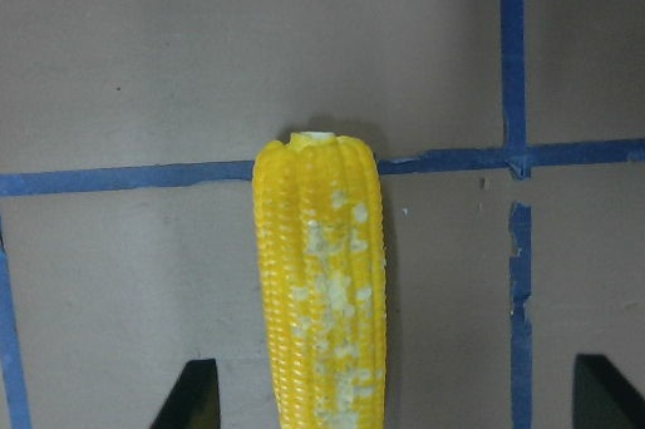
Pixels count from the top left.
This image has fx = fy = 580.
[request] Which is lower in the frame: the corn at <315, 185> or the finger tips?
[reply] the finger tips
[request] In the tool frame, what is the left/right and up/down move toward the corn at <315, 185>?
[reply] left 24 mm; up 43 mm
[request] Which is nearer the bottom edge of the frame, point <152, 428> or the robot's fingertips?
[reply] point <152, 428>
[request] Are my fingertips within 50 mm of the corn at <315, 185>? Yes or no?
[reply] no
